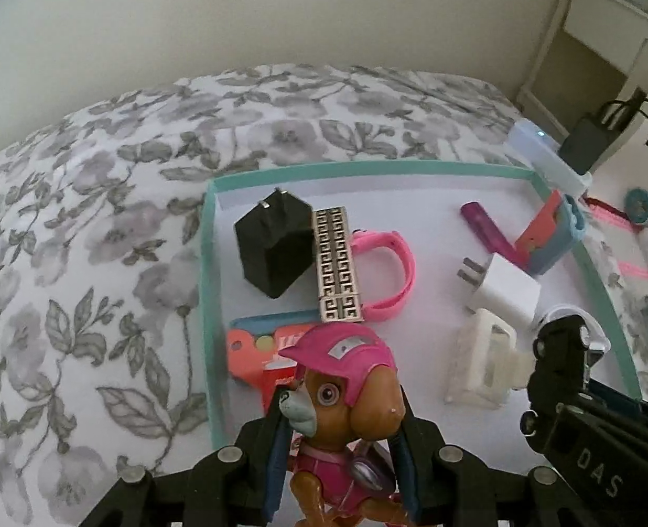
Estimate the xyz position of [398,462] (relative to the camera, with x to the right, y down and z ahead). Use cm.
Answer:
(2.2, 5.7, 7.9)

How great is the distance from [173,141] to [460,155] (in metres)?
0.289

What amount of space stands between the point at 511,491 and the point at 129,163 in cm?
36.5

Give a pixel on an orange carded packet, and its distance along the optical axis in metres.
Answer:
(259, 351), 0.160 metres

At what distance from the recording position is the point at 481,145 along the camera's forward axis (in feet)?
1.046

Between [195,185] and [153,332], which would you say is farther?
[195,185]

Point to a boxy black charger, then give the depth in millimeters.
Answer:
(274, 246), 163 millimeters

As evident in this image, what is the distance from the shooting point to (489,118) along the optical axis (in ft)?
1.189

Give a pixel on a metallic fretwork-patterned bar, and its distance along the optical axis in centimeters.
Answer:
(337,264), 17.2 centimeters

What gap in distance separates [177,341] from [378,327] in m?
0.126

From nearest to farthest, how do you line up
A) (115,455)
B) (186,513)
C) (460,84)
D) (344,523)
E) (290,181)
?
(186,513)
(344,523)
(115,455)
(290,181)
(460,84)

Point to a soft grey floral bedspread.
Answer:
(49, 293)

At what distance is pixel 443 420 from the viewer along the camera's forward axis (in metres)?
0.162

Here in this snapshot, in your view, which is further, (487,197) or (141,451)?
(487,197)

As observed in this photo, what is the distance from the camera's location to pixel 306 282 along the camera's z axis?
0.680ft

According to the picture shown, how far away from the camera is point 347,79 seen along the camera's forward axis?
376mm

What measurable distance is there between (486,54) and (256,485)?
0.638 m

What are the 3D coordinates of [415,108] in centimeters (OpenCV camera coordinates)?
(10.6, -19.0, 34.5)

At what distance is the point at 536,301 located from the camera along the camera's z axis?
17.8 centimetres

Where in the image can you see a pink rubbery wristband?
(398, 272)

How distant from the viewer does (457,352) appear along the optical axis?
0.183 metres

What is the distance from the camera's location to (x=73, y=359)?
17.0cm
